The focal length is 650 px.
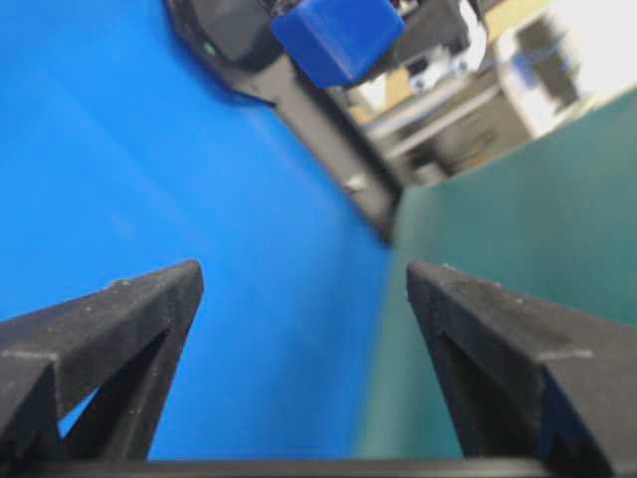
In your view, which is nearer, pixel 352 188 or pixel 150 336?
pixel 150 336

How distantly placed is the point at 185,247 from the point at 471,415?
465 mm

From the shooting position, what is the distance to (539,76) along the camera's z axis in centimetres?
257.1

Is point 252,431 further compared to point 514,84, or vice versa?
point 514,84

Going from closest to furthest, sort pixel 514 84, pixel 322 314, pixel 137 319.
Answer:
1. pixel 137 319
2. pixel 322 314
3. pixel 514 84

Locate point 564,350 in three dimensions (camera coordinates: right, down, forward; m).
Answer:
(0.037, 0.015, 0.095)

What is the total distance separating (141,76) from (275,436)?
1.167ft

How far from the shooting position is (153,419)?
0.421ft

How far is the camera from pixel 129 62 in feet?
1.988

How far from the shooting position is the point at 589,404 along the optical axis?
0.268ft

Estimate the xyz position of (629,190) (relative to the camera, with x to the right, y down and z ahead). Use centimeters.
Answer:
(34.1, -6.1, 69.9)

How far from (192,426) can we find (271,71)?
1.461ft

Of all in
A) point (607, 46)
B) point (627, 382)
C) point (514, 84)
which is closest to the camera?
point (627, 382)

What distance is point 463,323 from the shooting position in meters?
0.118

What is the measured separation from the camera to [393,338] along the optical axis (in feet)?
2.445

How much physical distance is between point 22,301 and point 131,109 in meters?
0.227

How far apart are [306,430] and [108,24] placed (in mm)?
423

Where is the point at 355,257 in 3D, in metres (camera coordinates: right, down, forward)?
(0.051, 0.013, 0.802)

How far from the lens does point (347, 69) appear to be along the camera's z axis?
28.5cm

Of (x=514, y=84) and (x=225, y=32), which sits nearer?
(x=225, y=32)

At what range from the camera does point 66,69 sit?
1.766ft

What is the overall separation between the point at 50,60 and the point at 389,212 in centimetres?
52.7

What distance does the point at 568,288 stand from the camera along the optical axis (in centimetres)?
65.6
